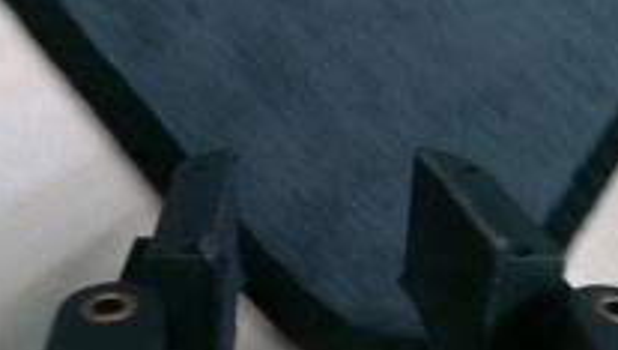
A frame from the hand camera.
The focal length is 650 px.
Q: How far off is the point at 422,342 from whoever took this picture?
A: Approximately 14.7 centimetres.
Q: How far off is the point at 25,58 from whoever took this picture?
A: Approximately 14.5 centimetres.
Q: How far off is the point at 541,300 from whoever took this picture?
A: Approximately 7.7 centimetres.
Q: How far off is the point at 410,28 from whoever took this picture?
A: Approximately 19.0 centimetres.
